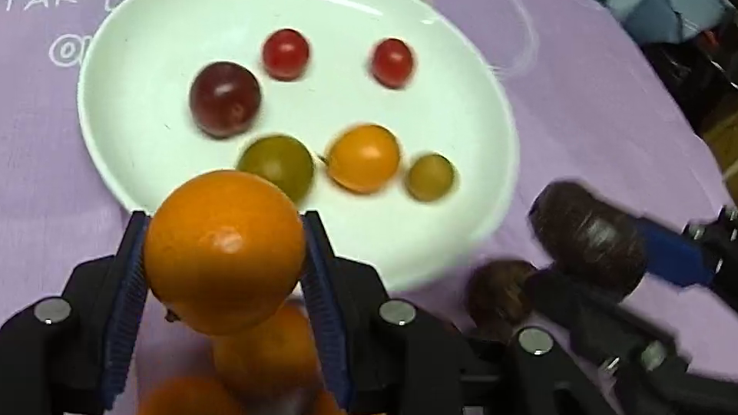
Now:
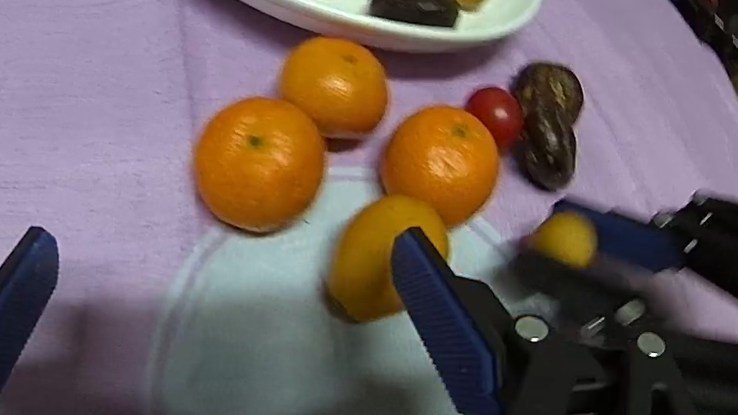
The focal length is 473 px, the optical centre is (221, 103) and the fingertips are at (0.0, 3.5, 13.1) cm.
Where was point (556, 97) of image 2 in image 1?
[510, 299]
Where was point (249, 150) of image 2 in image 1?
out of view
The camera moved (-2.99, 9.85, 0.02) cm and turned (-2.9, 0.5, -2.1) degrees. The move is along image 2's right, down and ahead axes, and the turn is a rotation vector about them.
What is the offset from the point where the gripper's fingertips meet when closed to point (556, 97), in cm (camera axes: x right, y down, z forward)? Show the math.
In image 1: (510, 299)
Lens distortion: too large to triangulate
Estimated depth ≈ 19.4 cm
Right of the camera ≈ 16.8 cm
Down from the camera ≈ -0.3 cm
Offset = (right, down, depth) - fingertips = (16.8, -0.3, 19.4) - (0.0, 3.5, 13.1) = (16.8, -3.8, 6.3) cm
Is that point where the fingertips would close? no
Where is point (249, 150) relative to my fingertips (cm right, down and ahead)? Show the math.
In image 1: out of view, so can't triangulate
Estimated depth ≈ 14.3 cm
Right of the camera = (x - centre x) · depth / focal length = (249 - 221) · 14.3 / 473 = 0.8 cm
Down from the camera = (y - centre y) · depth / focal length = (150 - 103) · 14.3 / 473 = 1.4 cm
Offset = (right, down, depth) - fingertips = (0.8, 1.4, 14.3) - (0.0, 3.5, 13.1) = (0.8, -2.1, 1.2) cm
Is that point where the fingertips would close? no
